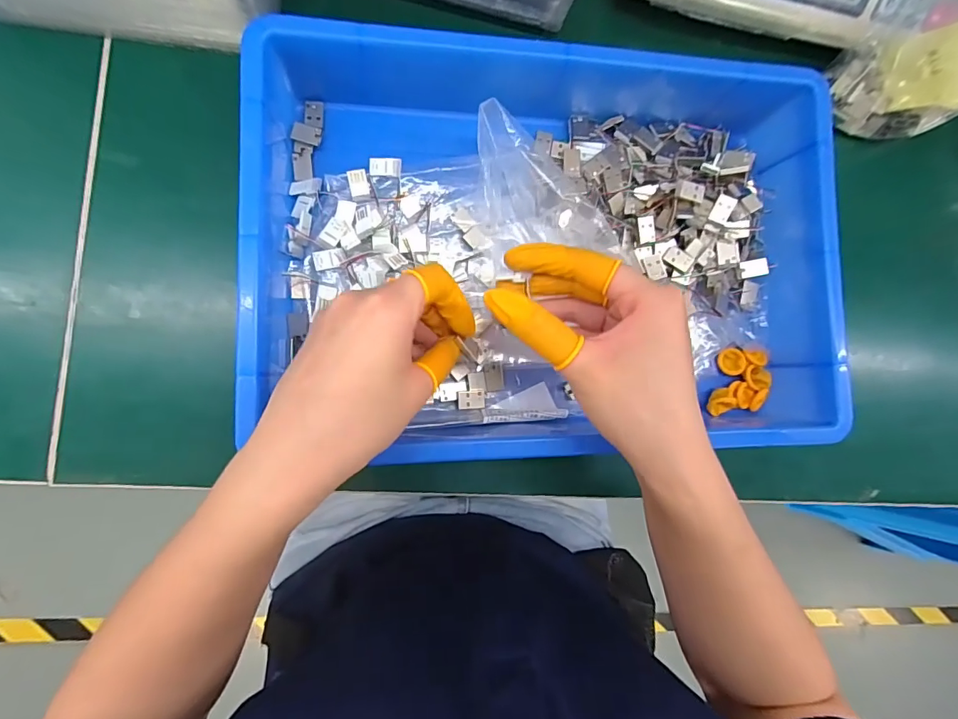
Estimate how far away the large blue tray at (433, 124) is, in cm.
29.9
